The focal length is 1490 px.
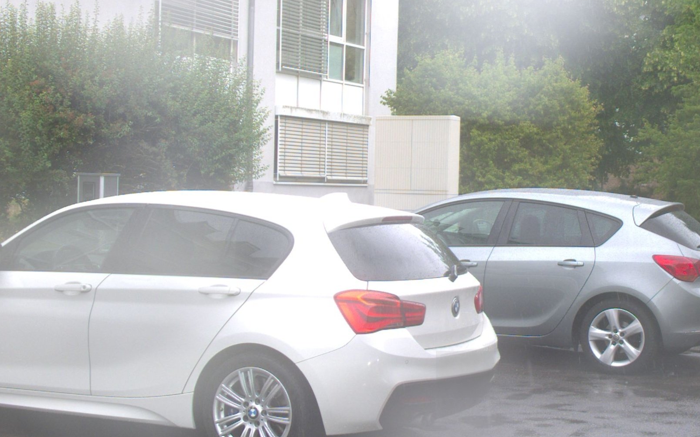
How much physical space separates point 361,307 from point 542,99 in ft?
67.5

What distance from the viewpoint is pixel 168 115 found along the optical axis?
15.7 m

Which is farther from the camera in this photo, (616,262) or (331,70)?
(331,70)

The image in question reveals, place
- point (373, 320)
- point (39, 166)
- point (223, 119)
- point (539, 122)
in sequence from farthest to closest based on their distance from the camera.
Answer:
point (539, 122)
point (223, 119)
point (39, 166)
point (373, 320)

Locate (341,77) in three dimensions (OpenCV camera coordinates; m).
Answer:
(-0.17, -2.87, 30.51)

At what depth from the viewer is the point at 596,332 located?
12.3 metres

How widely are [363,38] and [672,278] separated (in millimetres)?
22771

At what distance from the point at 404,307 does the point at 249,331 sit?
814 millimetres

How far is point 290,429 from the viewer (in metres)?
7.60

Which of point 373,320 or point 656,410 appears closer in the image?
point 373,320

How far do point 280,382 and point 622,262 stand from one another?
5174 millimetres

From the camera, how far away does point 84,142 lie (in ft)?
50.1

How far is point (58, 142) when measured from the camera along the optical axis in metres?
15.2

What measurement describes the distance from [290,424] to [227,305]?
701 mm

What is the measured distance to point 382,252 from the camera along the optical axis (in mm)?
7709

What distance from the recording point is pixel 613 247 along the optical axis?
12.2 m

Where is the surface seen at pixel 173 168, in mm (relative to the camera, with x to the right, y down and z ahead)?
(-1874, -532, 15895)

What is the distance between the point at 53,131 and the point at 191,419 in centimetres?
778

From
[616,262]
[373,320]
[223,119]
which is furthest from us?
[223,119]

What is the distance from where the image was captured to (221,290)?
7863 millimetres

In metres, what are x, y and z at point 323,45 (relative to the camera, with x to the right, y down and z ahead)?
(-0.52, -3.42, 29.81)

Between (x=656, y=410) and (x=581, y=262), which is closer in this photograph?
(x=656, y=410)

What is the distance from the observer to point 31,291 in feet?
27.5
